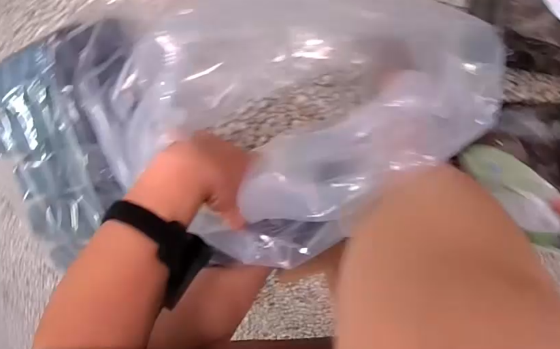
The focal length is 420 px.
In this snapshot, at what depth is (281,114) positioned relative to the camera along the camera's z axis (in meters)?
0.575

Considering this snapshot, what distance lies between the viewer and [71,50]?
0.406 m

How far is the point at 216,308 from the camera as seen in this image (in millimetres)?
456

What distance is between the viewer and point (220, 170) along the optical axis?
388 mm

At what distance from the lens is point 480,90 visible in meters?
0.314

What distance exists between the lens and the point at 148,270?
0.289 metres

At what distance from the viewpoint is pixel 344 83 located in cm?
53.6

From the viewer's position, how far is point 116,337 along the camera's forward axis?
259mm
